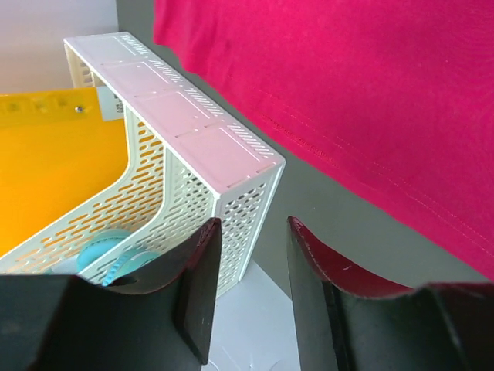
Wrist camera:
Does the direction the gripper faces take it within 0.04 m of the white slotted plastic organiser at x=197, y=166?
no
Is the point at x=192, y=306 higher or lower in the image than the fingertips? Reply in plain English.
The point at x=192, y=306 is lower in the image.
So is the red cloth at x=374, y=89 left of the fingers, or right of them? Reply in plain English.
Measured against the claw, the red cloth lies right.
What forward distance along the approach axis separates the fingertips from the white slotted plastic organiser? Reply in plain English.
The axial distance from the jaws to the white slotted plastic organiser is 0.11 m.
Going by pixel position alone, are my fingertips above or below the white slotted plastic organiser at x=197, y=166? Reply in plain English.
In the photo, the fingertips are below the white slotted plastic organiser at x=197, y=166.
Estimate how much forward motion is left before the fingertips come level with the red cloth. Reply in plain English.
In the gripper's forward direction, the gap from the tips to the red cloth measures 0.11 m.
